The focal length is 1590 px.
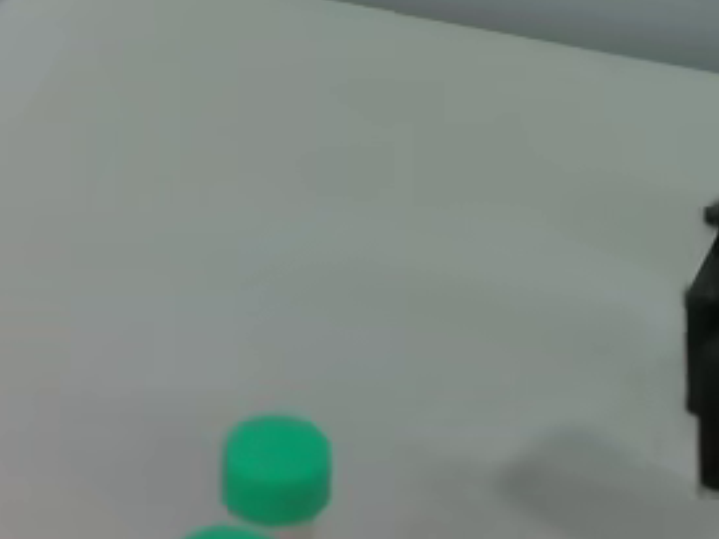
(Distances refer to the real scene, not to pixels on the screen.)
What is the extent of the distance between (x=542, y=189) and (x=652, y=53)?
16.3 centimetres

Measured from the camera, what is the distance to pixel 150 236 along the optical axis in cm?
57.9

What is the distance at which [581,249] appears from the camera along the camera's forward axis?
61.1 cm

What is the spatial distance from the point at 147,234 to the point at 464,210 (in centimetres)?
12.7

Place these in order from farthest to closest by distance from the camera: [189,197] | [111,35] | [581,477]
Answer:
[111,35] > [189,197] > [581,477]

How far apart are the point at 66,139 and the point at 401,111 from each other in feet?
0.490

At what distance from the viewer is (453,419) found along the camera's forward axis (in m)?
0.508

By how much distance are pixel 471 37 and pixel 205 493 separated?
0.370 meters

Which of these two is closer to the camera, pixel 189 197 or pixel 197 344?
pixel 197 344

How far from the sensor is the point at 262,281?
0.562 meters

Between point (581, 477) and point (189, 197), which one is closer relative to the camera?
point (581, 477)

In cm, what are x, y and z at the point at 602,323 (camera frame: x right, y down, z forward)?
(8.6, 1.9, 56.7)

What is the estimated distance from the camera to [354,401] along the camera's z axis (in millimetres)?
509

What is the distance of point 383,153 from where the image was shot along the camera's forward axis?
2.160 feet

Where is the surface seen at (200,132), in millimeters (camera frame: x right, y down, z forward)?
(-66, -57, 654)

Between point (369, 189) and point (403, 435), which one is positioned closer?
point (403, 435)

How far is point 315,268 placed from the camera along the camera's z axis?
0.574 m

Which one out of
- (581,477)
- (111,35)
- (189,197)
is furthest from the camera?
(111,35)

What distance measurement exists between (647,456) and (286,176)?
0.198 metres

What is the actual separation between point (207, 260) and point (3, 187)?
0.086 m

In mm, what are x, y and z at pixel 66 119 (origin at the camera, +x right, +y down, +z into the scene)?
(-119, -61, 647)

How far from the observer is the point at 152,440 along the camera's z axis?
48.0 centimetres

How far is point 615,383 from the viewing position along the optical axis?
1.759 ft
